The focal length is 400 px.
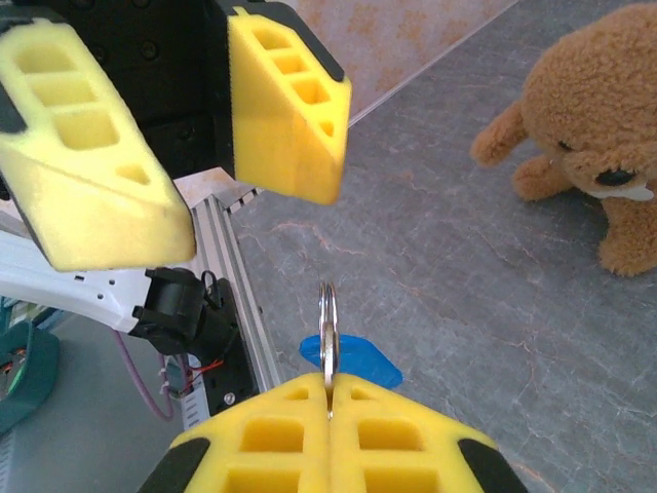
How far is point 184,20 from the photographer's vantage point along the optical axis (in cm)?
13.0

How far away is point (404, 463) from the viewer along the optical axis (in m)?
0.059

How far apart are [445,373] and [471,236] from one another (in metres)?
0.159

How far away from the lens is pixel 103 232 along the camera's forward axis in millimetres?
83

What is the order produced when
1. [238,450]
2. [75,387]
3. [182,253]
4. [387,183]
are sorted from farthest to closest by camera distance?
[75,387] > [387,183] > [182,253] > [238,450]

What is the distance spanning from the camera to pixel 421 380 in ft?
1.328

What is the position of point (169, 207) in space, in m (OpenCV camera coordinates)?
(-0.032, -0.007, 0.079)

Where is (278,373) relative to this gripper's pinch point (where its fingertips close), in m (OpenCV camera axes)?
(-0.066, 0.122, 0.392)

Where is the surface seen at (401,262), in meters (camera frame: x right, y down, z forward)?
(0.084, 0.023, 0.488)

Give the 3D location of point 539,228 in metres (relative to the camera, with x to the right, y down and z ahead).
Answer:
(0.223, -0.016, 0.429)

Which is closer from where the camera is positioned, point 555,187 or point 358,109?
point 555,187

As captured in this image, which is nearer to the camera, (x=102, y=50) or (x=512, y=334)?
(x=102, y=50)

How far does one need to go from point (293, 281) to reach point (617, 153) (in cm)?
39.5

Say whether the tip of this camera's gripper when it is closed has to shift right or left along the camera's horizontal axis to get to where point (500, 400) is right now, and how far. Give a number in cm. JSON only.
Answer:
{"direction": "right", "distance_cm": 15.2}

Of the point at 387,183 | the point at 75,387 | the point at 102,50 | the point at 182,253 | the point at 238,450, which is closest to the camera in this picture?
the point at 238,450

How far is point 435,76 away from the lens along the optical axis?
638mm

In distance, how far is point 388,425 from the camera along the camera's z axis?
0.072 m

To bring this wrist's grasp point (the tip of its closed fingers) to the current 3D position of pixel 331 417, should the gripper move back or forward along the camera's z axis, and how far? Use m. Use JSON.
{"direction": "back", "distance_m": 0.022}

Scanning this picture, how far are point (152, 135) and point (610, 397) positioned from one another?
38.3 cm

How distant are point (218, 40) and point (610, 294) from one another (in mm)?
392

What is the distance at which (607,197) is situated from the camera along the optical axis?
0.348 m

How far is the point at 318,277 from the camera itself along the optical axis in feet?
1.760

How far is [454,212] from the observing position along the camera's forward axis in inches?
19.29

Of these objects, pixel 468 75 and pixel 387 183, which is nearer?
pixel 387 183

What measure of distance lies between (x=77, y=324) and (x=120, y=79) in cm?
75.7

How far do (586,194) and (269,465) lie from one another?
1.535 feet

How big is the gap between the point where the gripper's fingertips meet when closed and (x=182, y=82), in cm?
11.7
